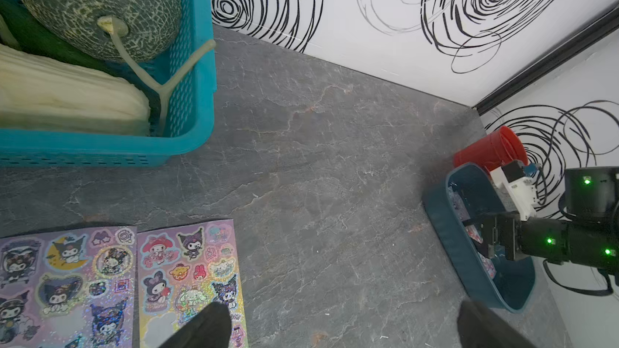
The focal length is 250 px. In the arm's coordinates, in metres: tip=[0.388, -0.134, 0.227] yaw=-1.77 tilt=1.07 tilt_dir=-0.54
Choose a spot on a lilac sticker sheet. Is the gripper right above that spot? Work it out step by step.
Lilac sticker sheet: pixel (64, 284)
Spot straight below the gripper: (234, 315)
Offset right in the picture ~ -0.139 m
Offset up in the picture ~ 0.021 m
Picture right, in the arm's axes = (cos(yaw), sin(yaw)) = (cos(-1.77), sin(-1.77)) = (-0.198, -0.980)
Picture up, in the arm's axes = (-sin(yaw), cos(yaw)) = (0.980, -0.198)
Move = offset right * picture right + offset up * picture up = -0.139 * (-0.198, -0.980) + 0.021 * (0.980, -0.198) = (0.048, 0.132) m
New position = tip + move = (0.388, -0.134) + (0.048, 0.132) = (0.436, -0.002) m
Distance to move = sqrt(0.048**2 + 0.132**2) = 0.140 m
Lined up (within 0.02 m)? 0.140 >= 0.02, so no
